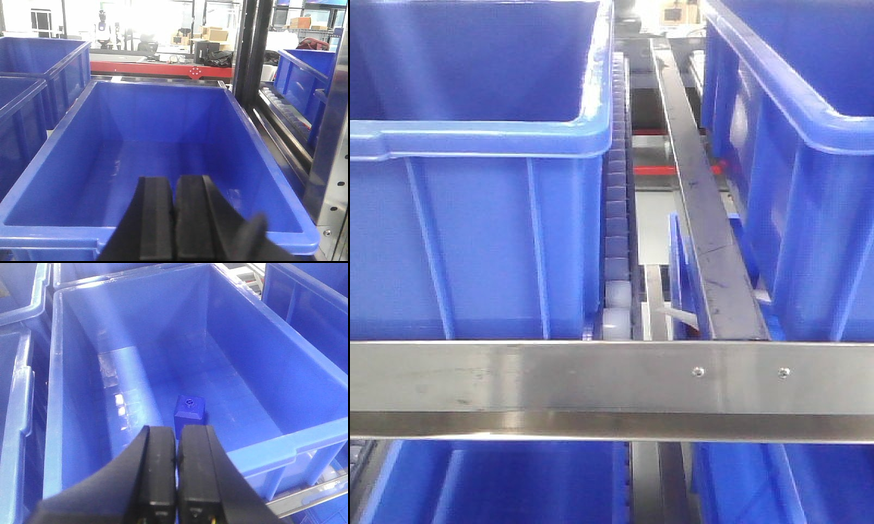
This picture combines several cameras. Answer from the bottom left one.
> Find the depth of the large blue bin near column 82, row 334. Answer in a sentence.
It's 59.3 centimeters away.
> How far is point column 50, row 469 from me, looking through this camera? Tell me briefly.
Maybe 26.1 centimeters.
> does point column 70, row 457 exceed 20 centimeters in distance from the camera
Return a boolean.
True
